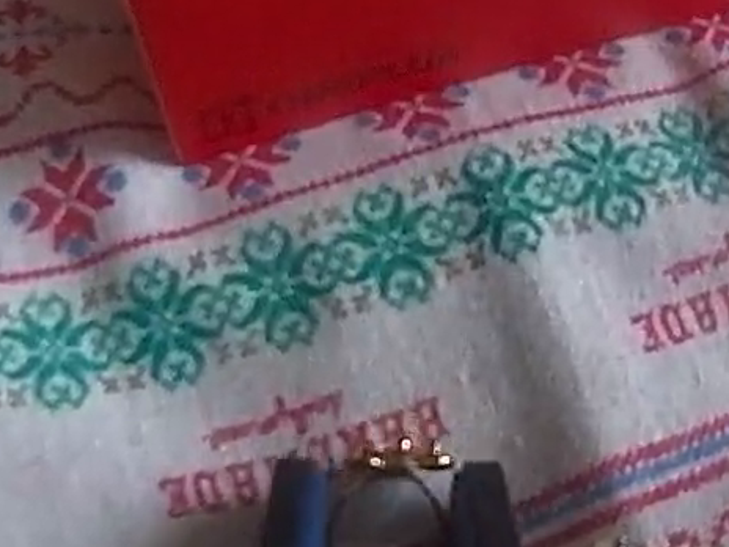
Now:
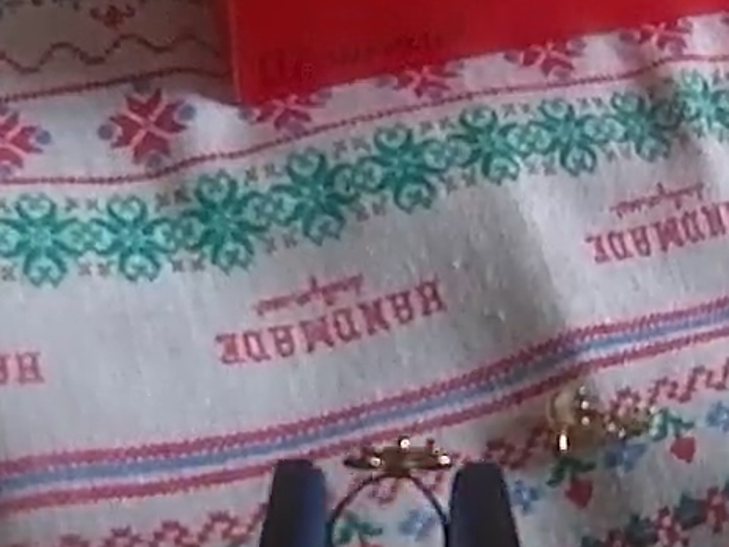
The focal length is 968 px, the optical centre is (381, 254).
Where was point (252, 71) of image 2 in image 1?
[190, 121]
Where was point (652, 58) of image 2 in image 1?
[708, 64]
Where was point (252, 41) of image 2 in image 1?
[178, 84]
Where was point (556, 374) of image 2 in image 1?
[590, 517]
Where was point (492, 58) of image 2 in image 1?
[503, 79]
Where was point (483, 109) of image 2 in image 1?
[492, 152]
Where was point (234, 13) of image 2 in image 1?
[148, 56]
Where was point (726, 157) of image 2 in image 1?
out of view
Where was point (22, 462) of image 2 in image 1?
out of view
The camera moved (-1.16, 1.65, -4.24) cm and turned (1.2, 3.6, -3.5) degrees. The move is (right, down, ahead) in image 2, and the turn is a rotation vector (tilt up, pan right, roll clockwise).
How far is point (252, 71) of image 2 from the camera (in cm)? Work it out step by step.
Match in image 1: (190, 121)
Lens distortion: small
Corrected for the turn = (190, 121) rotated by (-1.2, -3.6, 3.5) degrees = (135, 126)
Parallax in x = 135 - 252 = -117 px
Pixels from centre = 135 - 381 = -246 px
Depth = (focal length * move right - pixels from centre * move ahead) / parallax = (968 * (-1.16) - (-246) * (-4.24)) / (-117) = (-1122.88 - 1043.04) / (-117) = -2165.92 / (-117) = 18.5 cm
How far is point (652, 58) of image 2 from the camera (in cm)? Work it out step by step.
Match in image 1: (708, 64)
Lens distortion: too large to triangulate
Depth ≈ 20.4 cm
